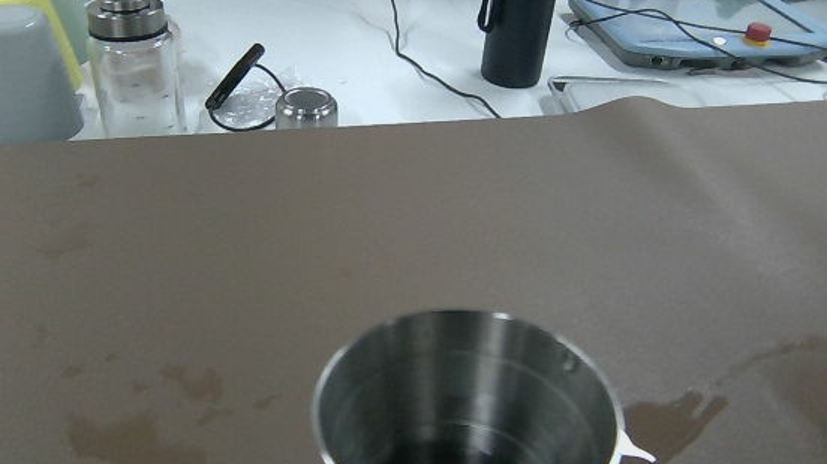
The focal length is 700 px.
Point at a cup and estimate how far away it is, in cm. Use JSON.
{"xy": [466, 428], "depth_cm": 19.2}
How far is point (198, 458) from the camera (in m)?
0.267
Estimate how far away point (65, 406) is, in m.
0.282
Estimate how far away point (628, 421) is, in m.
0.294
